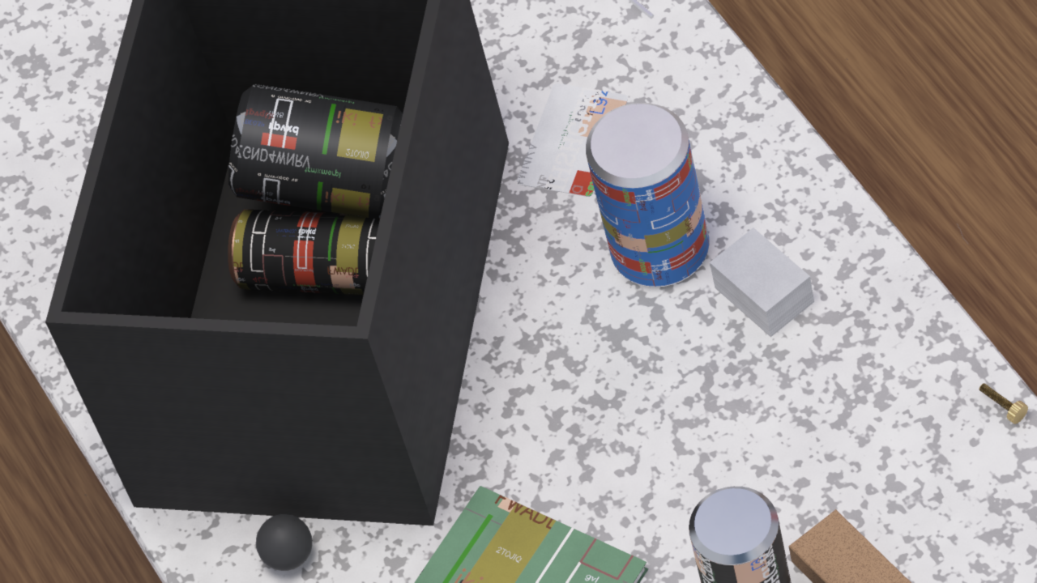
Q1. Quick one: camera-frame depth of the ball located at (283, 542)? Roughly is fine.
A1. 2.3 m

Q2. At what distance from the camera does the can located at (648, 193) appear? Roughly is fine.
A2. 2.4 m

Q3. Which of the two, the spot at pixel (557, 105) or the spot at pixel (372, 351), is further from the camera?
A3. The spot at pixel (557, 105)

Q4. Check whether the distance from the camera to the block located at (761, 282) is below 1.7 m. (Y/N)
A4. N

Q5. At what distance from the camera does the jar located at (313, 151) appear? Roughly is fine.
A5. 2.4 m

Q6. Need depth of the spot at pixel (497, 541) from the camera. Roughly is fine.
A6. 2.3 m

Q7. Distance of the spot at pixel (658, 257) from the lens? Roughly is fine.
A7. 2.4 m

